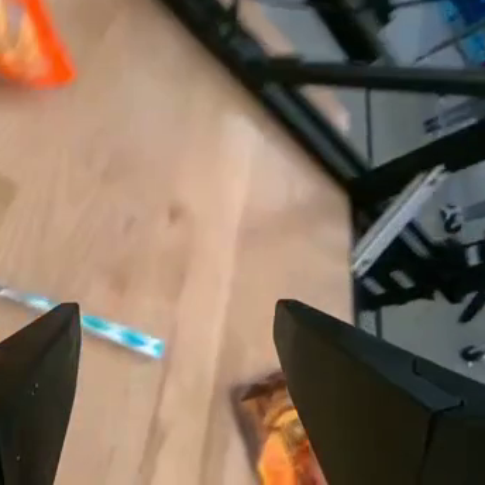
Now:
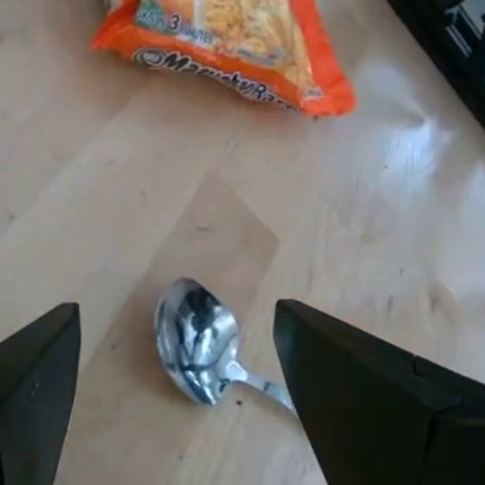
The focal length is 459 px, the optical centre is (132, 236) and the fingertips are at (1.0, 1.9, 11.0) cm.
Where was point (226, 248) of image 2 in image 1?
out of view
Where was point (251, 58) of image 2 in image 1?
out of view
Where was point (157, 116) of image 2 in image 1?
out of view
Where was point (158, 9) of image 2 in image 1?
out of view
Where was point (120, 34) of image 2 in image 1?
out of view
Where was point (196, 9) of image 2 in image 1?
out of view
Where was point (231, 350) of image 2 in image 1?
out of view
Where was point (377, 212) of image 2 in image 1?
[118, 152]
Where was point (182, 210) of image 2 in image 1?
out of view
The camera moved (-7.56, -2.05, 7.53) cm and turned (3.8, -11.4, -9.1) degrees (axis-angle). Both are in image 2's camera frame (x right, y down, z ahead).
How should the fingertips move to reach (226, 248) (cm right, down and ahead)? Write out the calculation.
Match in image 1: out of view, so can't triangulate
Depth ≈ 19.1 cm
Right of the camera = (x - centre x) * depth / focal length = (226 - 132) * 19.1 / 459 = 3.9 cm
Down from the camera = (y - centre y) * depth / focal length = (248 - 236) * 19.1 / 459 = 0.5 cm
Offset = (right, down, depth) - fingertips = (3.9, 0.5, 19.1) - (1.0, 1.9, 11.0) = (2.9, -1.4, 8.1) cm
Between the fingers? no
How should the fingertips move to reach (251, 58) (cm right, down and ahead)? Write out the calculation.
Match in image 1: out of view, so can't triangulate
Depth ≈ 18.5 cm
Right of the camera = (x - centre x) * depth / focal length = (251 - 132) * 18.5 / 459 = 4.8 cm
Down from the camera = (y - centre y) * depth / focal length = (58 - 236) * 18.5 / 459 = -7.2 cm
Offset = (right, down, depth) - fingertips = (4.8, -7.2, 18.5) - (1.0, 1.9, 11.0) = (3.8, -9.1, 7.5) cm
Between the fingers? no
